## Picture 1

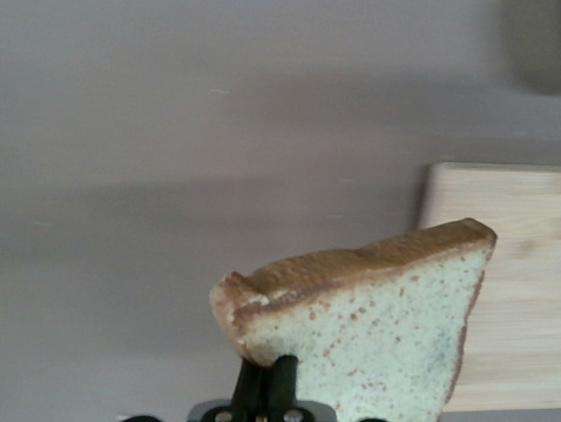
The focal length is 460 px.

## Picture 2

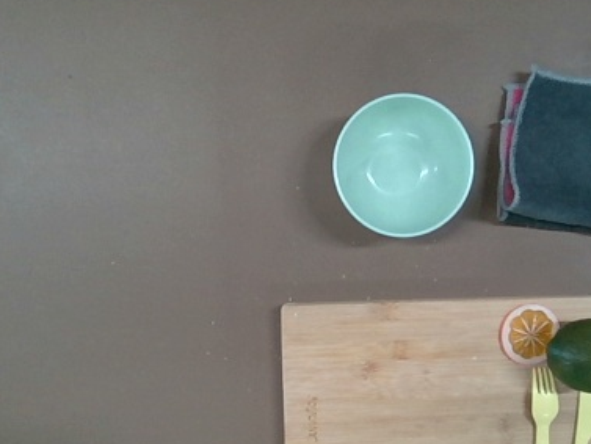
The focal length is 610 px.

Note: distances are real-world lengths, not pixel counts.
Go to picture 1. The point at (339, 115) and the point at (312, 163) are 3.8cm apart.
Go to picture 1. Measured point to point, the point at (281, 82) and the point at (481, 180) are 15.9cm apart.
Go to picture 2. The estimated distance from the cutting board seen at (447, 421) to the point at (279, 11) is 40.8cm.
